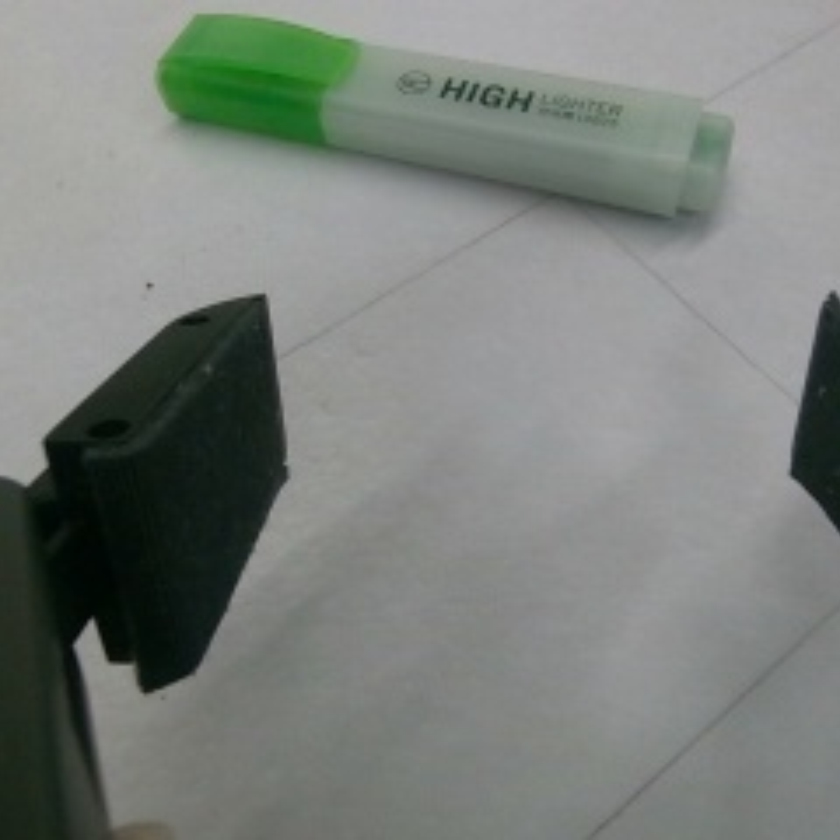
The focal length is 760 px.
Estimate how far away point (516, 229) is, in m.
0.15
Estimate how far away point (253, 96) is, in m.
0.16
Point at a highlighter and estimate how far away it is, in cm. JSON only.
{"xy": [628, 148], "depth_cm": 14.4}
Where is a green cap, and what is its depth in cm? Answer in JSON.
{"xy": [250, 68], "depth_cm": 15.7}
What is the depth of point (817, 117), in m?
0.17
